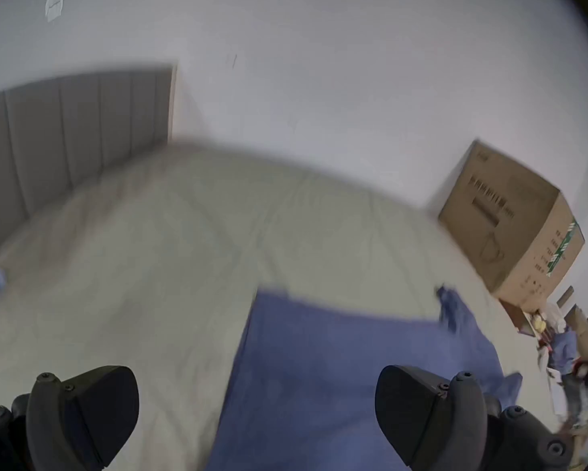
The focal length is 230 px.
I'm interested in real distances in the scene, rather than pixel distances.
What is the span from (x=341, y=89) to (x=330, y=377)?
1027mm

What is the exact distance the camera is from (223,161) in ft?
2.27

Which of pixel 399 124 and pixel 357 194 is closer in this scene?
pixel 357 194

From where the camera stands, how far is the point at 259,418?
20.4 cm

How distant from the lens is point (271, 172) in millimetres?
724

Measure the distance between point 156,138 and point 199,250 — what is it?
681 mm

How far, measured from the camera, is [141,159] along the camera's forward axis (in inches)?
22.76

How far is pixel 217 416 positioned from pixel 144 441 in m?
0.09

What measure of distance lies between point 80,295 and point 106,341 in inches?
3.68

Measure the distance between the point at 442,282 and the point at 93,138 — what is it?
1.11 metres

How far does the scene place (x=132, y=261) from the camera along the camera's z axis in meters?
0.31

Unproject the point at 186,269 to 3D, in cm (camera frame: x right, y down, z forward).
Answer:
(-17.2, 5.4, 33.6)

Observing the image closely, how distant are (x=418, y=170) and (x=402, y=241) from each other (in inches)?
23.87

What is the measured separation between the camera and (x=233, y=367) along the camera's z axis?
24.4 centimetres

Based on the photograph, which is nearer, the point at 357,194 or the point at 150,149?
the point at 150,149

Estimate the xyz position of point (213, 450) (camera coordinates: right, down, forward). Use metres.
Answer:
(-0.076, 0.227, 0.157)

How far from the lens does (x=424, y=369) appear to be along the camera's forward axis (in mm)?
325

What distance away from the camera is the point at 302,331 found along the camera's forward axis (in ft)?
1.05

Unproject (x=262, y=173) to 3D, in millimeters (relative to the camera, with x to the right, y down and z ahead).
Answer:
(-96, -196, 698)

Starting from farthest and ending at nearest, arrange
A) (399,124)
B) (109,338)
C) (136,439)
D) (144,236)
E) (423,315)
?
(399,124)
(423,315)
(144,236)
(109,338)
(136,439)

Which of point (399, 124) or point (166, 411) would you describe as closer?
point (166, 411)

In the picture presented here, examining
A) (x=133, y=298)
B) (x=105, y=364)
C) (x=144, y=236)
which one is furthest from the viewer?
(x=144, y=236)

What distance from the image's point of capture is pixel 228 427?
0.18m
